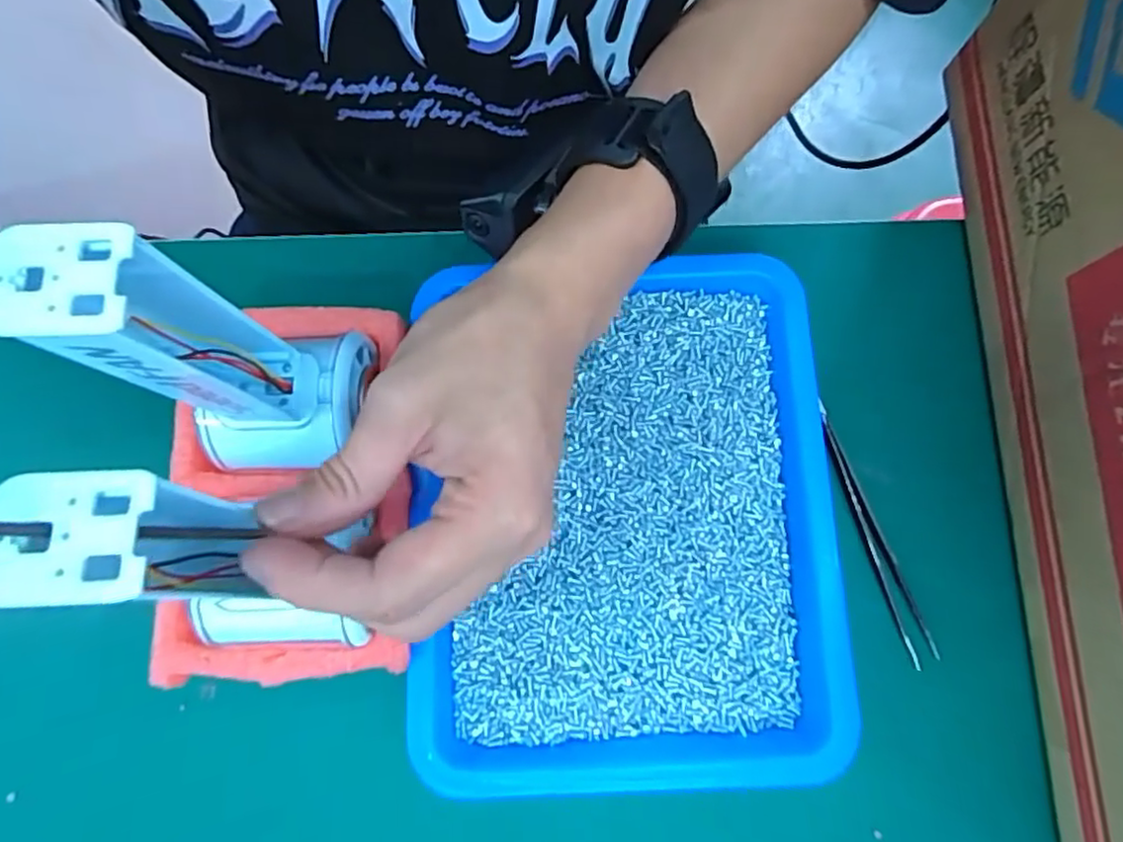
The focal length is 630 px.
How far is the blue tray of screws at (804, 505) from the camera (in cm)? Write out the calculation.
Edges: (660, 262), (660, 792)
True size parallel to the image plane ≈ 22.8 cm
Size in the image = 792 − 262 = 530 px
Depth = focal length × true size ÷ size in the image = 630 × 22.8 ÷ 530 = 27.1 cm
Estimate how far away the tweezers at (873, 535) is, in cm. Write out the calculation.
Edges: (820, 402), (940, 659)
True size parallel to the image plane ≈ 12.5 cm
Size in the image = √((940 − 820)² + (659 − 402)²) = 284 px
Depth = focal length × true size ÷ size in the image = 630 × 12.5 ÷ 284 = 27.7 cm
